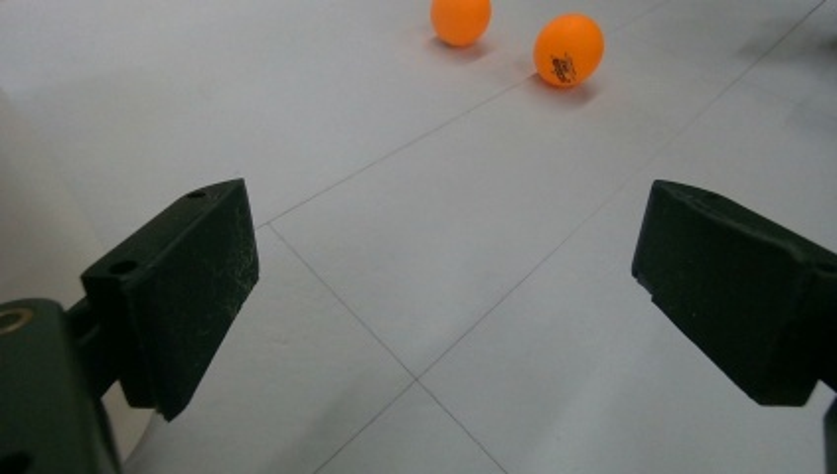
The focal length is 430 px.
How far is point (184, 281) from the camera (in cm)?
6.9
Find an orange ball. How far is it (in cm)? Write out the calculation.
Pixel: (567, 54)
Edges: (533, 50), (603, 50)
Size in pixels = 603 − 533 = 70 px
True size ≈ 3.9 cm
Depth = focal length × true size / size in pixels = 430 × 3.9 / 70 = 24.0 cm
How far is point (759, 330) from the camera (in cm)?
6.6
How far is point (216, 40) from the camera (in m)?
0.28
